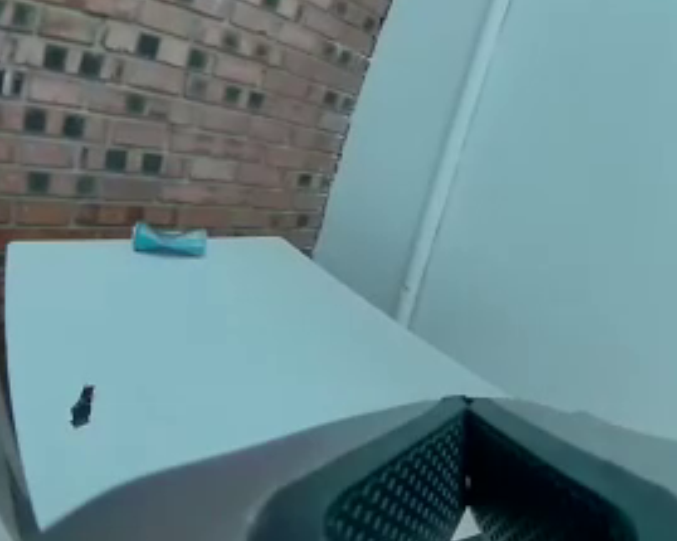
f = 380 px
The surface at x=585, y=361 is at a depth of 64.0 centimeters.
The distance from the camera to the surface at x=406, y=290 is 92.9 centimeters.
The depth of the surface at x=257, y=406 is 48.3 centimeters.
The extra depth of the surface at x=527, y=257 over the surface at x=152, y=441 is 31.4 centimeters.
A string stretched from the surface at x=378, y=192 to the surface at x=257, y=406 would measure 67.7 centimeters.
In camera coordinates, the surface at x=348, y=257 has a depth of 112.4 centimeters.
